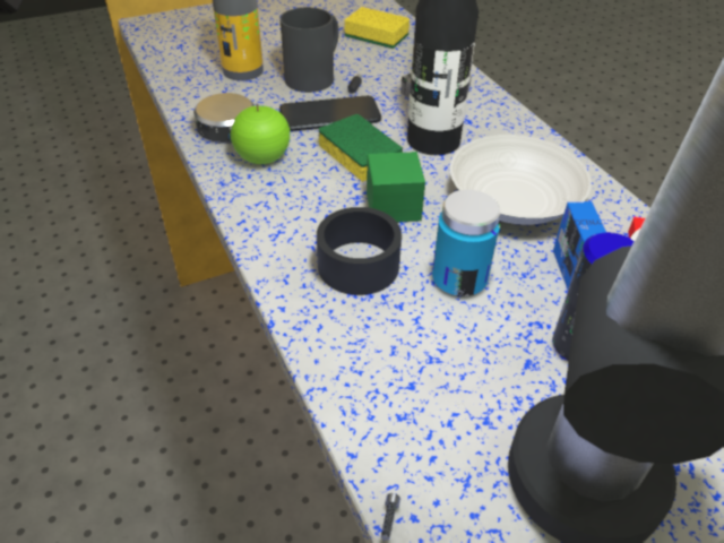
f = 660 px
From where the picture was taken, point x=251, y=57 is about 40.0 inches away.
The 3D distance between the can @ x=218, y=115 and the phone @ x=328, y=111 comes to 6.3 inches.
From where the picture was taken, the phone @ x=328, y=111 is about 37.7 inches away.
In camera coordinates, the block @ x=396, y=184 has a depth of 29.6 inches.
